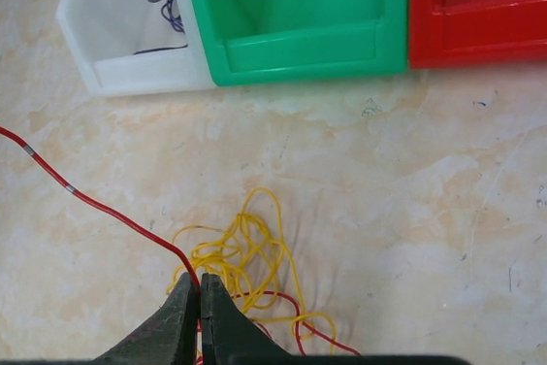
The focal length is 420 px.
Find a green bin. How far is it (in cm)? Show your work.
Location: (294, 34)
Opposite edges: (201, 36), (406, 36)
Size in the image = 406 - 201 = 205 px
Physical size ~ 12.0 cm
Distance from the camera = focal length * physical size / size in the image = 420 * 12.0 / 205 = 24.6 cm
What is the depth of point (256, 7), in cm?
30.2
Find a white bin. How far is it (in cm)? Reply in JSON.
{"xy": [114, 25], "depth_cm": 34.8}
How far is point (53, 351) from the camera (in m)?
0.343
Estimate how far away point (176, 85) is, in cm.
30.0
